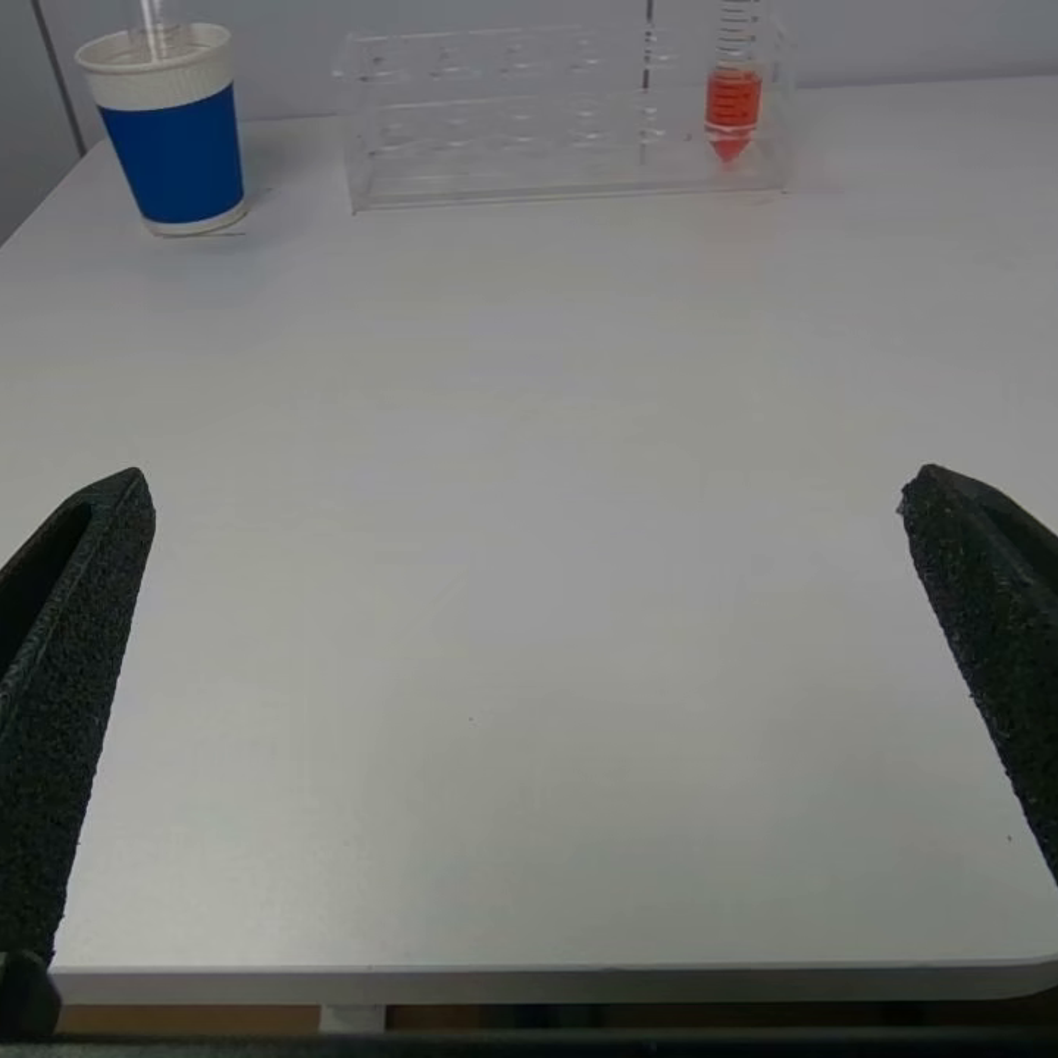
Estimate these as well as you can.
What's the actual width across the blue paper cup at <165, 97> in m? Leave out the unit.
0.064
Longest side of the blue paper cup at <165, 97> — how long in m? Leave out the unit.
0.091
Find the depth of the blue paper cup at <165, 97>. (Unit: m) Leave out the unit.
0.469
